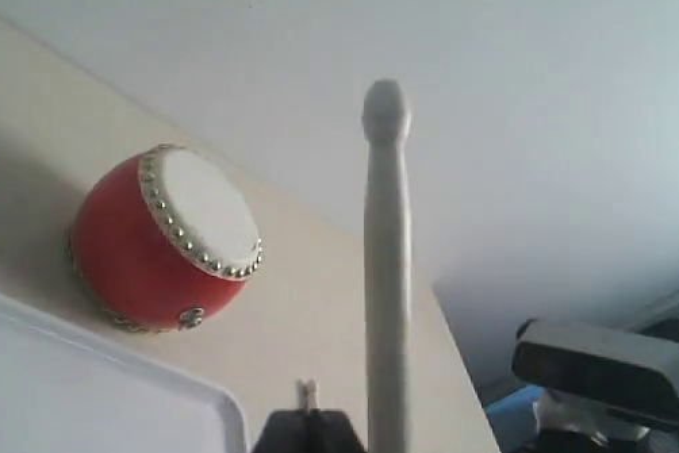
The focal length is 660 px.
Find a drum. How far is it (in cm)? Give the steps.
Position in the image: (164, 233)
Edge pixels: (112, 169), (216, 311)
Apparent span = √((216 - 112)² + (311 - 169)²) = 176 px
True span ≈ 13.2 cm
Depth = focal length × true span / apparent span = 660 × 13.2 / 176 = 49.5 cm
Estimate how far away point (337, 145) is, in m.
0.84
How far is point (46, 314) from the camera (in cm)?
46.1
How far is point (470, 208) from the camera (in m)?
1.01
